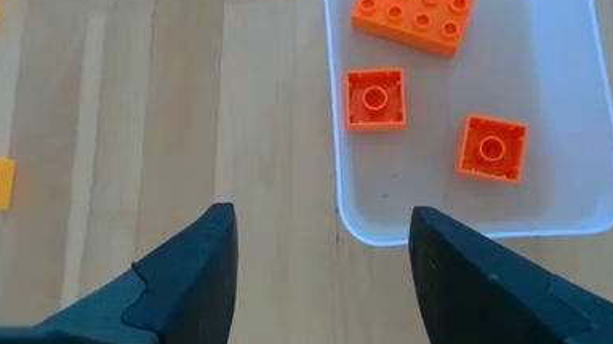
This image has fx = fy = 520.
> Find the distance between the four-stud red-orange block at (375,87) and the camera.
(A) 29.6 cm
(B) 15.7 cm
(A)
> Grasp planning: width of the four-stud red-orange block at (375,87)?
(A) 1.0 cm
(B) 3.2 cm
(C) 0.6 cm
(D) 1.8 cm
(B)
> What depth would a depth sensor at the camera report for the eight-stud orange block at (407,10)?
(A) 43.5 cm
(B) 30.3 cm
(B)
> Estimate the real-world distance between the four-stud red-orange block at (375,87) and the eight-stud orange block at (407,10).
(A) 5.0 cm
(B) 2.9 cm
(A)
